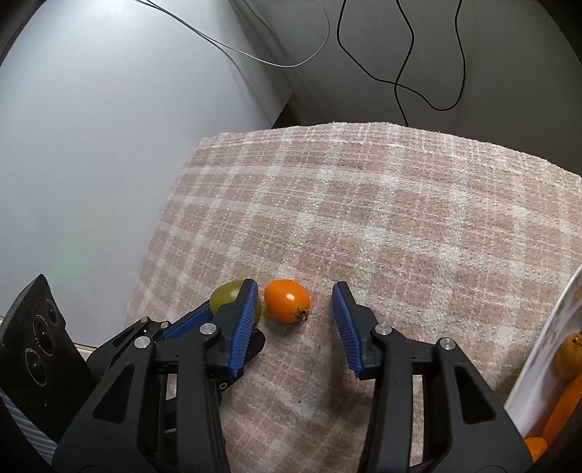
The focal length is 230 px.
Let's figure out how wide the small orange fruit near (287, 301) is. Reply in plain English.
=> Close to 2.7 centimetres.
I want to know how far the green fruit near (227, 293) is from the camera. Reply in plain English.
=> I'd say 12.9 centimetres.
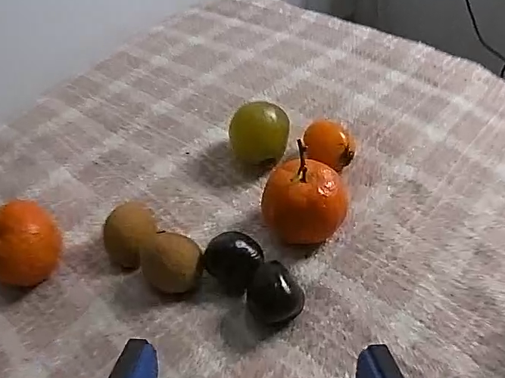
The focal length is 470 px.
Let's figure out how wide the green fruit near (259, 131) is. Reply in plain English.
=> Close to 3.1 centimetres.
I want to know how far the green fruit near (259, 131) is from the camera. Reply in plain English.
=> I'd say 22.9 centimetres.
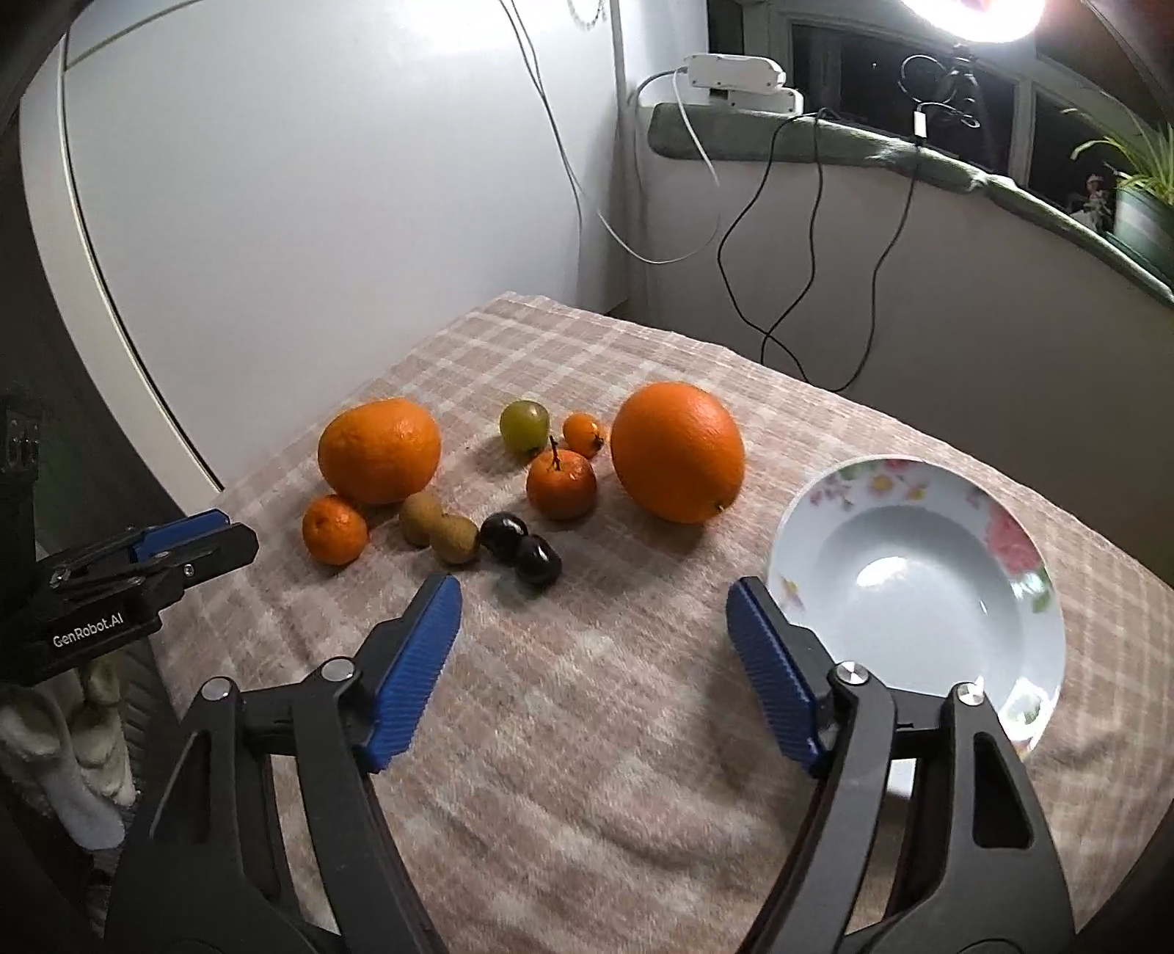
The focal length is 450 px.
I want to know how far the flowered plate is from the camera. Reply in plain English.
=> I'd say 19.4 centimetres.
